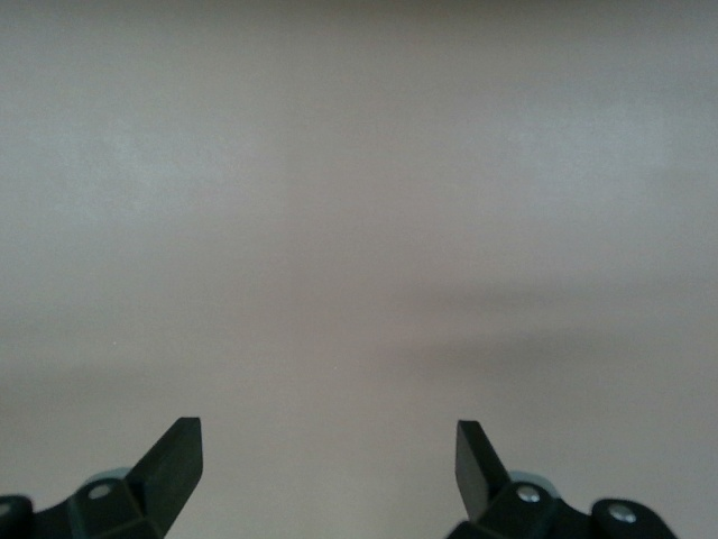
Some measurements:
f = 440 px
**Question:** Range to the point at (650, 103)?
**Answer:** roughly 21.3 in

**Question:** Need depth of the point at (447, 218) from the camera.
**Answer:** roughly 21.5 in

**Question:** Can you tell how far the point at (434, 52) is from the camera?
**Answer:** roughly 20.4 in

**Question:** Find the depth of the point at (145, 55).
**Answer:** roughly 19.6 in

**Question:** distance camera the point at (408, 115)
**Answer:** roughly 20.7 in

**Question:** Is the separation between the point at (102, 284) and the camera under 30 in? Answer yes or no.
**Answer:** yes

